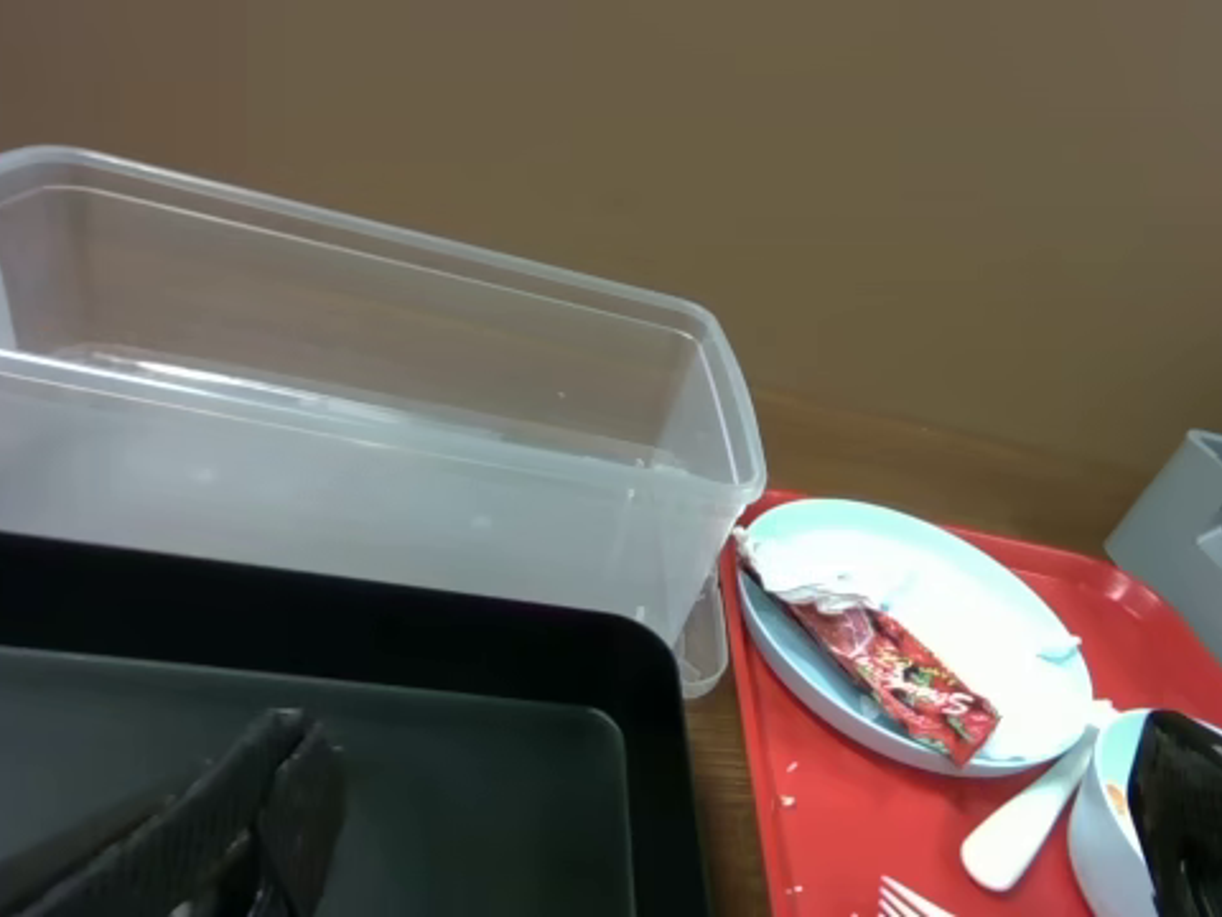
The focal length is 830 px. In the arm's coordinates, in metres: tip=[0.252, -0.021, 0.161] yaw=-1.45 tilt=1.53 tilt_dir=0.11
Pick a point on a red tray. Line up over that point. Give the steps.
Red tray: at (879, 816)
Going straight down, the gripper lands: below the picture
Gap right in the picture ≈ 0.113 m
Gap up in the picture ≈ 0.146 m
Picture right, in the arm's axes = (cos(yaw), sin(yaw)) = (cos(-1.45), sin(-1.45)) = (0.121, -0.993)
Picture up, in the arm's axes = (-sin(yaw), cos(yaw)) = (0.993, 0.121)
Move = gap right * picture right + gap up * picture up = 0.113 * (0.121, -0.993) + 0.146 * (0.993, 0.121) = (0.159, -0.095) m
Target = tip + move = (0.252, -0.021) + (0.159, -0.095) = (0.411, -0.116) m
Distance to move = sqrt(0.159^2 + (-0.095)^2) = 0.185 m
Lined up already (within 0.02 m)? 0.185 >= 0.02, so no
